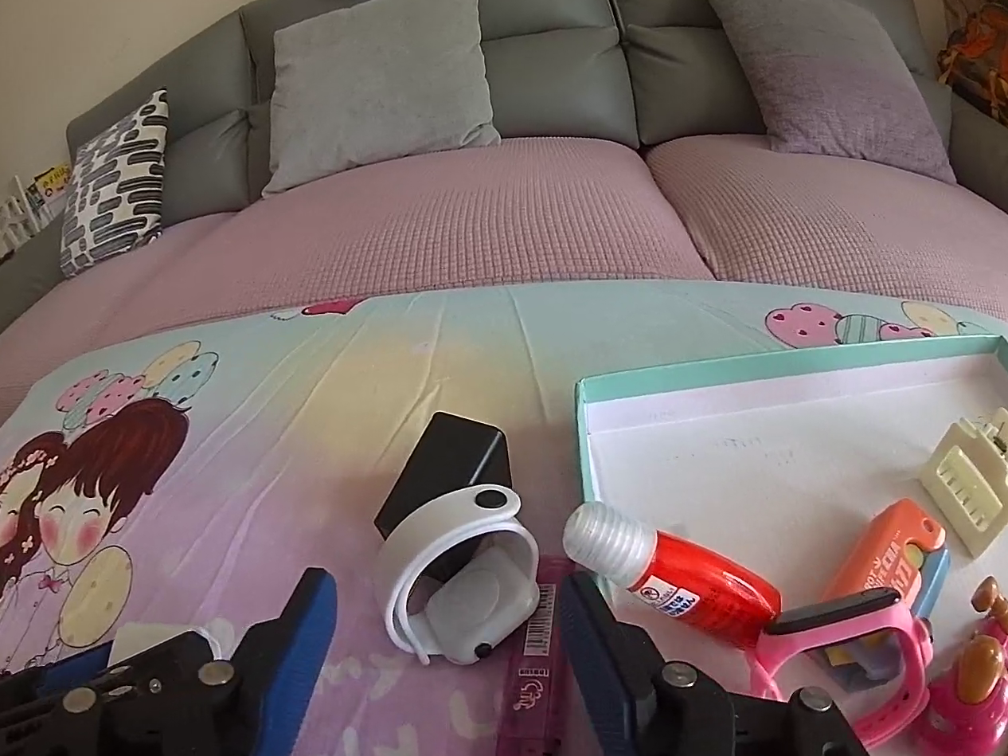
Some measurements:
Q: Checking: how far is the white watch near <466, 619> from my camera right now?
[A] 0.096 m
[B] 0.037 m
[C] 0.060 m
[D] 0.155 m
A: D
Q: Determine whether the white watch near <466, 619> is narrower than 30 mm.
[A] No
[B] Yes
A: A
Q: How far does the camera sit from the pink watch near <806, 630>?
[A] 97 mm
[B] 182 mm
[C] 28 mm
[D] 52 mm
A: A
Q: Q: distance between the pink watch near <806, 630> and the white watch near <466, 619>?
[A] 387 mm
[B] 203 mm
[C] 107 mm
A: C
